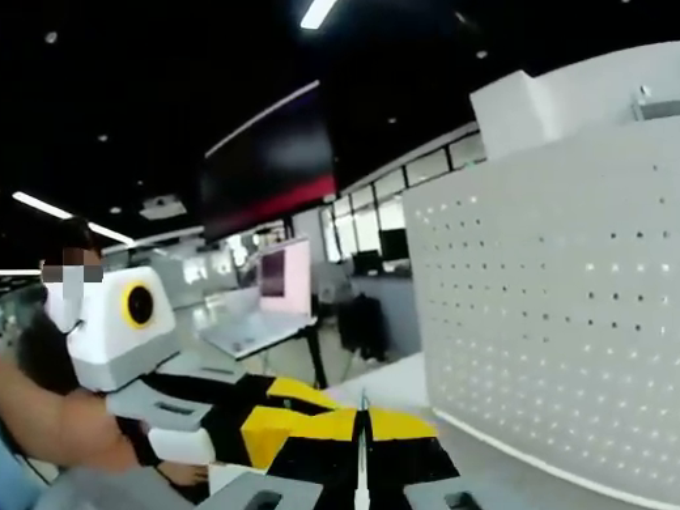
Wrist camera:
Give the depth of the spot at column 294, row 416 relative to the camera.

0.4 feet

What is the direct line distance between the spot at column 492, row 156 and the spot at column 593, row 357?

9.2 feet

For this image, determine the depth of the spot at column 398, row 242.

9.7 feet

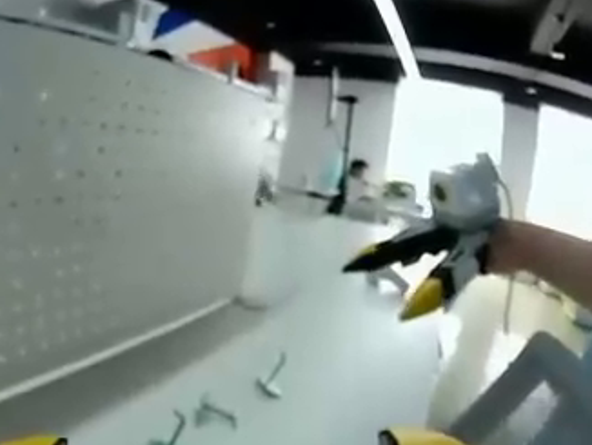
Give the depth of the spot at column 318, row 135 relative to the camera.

18.0 feet

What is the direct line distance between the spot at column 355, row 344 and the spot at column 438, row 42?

15.3 feet

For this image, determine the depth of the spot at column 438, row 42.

13.7 feet

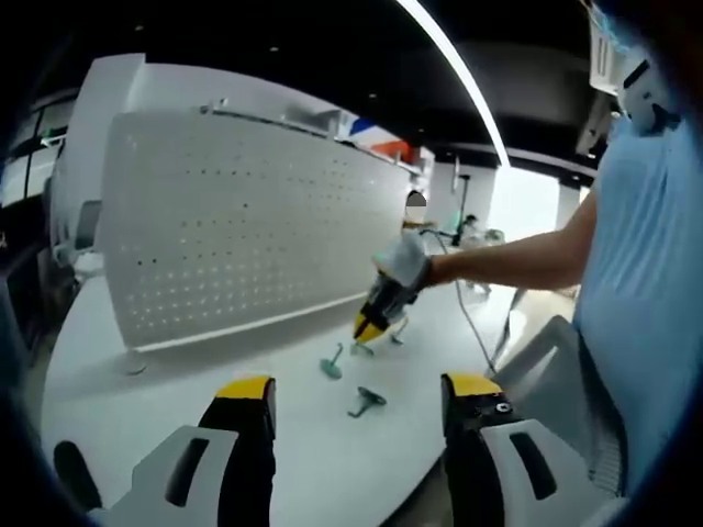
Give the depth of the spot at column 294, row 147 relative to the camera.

1.2 feet

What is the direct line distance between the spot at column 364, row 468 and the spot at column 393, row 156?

16.0 feet

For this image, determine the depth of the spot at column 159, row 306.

0.9 feet

